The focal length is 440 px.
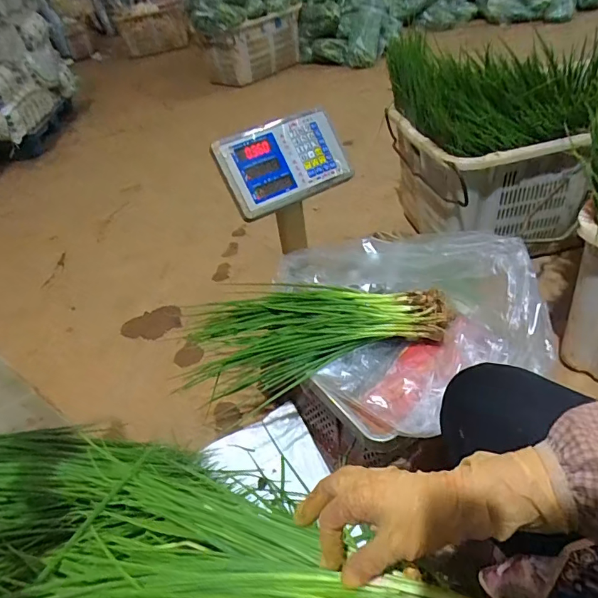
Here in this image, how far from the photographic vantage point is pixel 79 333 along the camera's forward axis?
1.284 metres

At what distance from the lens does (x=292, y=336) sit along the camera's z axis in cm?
78.7

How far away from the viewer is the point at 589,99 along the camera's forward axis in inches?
34.77

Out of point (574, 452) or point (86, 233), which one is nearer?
point (574, 452)

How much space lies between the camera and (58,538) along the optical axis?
0.568 meters

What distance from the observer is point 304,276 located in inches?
33.67

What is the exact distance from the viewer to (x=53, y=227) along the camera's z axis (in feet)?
6.650

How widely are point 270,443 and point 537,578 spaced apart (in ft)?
1.802

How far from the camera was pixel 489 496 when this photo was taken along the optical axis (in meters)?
0.313

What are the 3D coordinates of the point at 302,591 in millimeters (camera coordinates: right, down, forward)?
(3, 232, 354)

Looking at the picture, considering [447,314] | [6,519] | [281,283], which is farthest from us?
[281,283]

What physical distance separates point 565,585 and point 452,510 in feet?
0.586

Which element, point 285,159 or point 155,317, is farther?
point 155,317

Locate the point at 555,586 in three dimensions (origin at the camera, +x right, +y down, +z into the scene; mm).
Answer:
(228, 256, 399)

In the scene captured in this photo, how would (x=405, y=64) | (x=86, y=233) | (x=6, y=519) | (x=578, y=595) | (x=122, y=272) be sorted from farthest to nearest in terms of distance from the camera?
(x=86, y=233) > (x=122, y=272) > (x=405, y=64) > (x=6, y=519) > (x=578, y=595)

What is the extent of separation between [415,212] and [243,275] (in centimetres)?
56.1

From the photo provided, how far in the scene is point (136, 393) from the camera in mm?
1096

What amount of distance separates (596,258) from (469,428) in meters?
0.513

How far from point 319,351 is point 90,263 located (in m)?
1.130

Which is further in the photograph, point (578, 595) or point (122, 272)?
point (122, 272)

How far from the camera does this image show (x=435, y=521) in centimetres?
31.9

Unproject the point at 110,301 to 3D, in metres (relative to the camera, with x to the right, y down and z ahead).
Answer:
(-0.578, 0.008, 1.356)

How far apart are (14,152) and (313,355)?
2.424 meters
